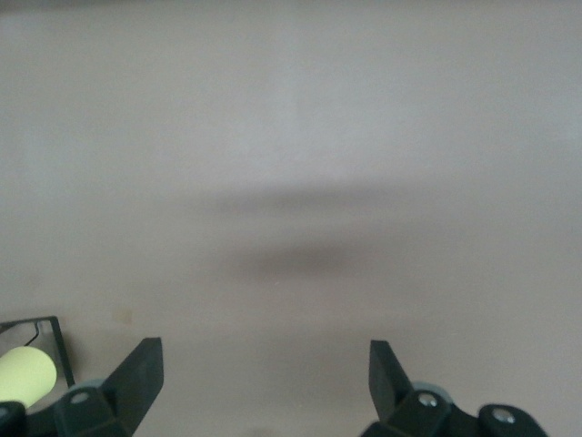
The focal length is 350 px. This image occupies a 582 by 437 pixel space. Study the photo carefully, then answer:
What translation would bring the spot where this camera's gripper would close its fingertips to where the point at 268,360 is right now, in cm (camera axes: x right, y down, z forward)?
(-2.6, 15.1, 36.2)

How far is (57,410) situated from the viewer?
0.333 feet

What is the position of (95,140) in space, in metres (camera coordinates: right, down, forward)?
(-0.271, -0.108, 0.478)

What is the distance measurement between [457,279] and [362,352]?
0.175 metres

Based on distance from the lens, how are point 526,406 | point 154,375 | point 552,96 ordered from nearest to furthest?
point 154,375 → point 552,96 → point 526,406

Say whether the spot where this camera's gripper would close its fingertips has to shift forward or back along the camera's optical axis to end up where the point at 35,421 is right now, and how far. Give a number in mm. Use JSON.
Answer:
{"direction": "back", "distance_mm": 61}

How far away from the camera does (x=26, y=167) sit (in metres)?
0.486

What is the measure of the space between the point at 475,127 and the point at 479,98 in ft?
0.122

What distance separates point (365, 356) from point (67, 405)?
0.477 metres

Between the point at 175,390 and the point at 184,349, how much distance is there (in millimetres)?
71

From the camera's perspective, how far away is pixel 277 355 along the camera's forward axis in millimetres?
524

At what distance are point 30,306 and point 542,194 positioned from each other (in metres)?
0.752

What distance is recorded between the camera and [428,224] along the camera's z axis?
0.486 meters

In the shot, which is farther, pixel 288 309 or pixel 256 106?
pixel 288 309

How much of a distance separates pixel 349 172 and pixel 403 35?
185 mm

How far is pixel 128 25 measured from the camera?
452 millimetres

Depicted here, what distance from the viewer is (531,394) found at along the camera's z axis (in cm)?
52.3

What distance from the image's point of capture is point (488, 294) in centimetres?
50.0

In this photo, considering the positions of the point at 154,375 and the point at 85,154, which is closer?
the point at 154,375

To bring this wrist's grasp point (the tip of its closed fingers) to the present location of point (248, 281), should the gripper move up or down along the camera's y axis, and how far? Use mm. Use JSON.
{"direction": "down", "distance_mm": 29}

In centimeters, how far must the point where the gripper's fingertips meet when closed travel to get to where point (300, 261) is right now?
33.6

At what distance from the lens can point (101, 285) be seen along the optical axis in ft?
1.682

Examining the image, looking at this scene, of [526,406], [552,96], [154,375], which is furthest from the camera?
[526,406]

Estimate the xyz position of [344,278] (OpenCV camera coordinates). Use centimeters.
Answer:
(7.2, 8.3, 50.1)

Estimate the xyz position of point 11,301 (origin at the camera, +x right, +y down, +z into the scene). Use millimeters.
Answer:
(-421, 122, 521)

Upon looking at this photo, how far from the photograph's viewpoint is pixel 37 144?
18.93 inches

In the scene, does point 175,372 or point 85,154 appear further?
point 175,372
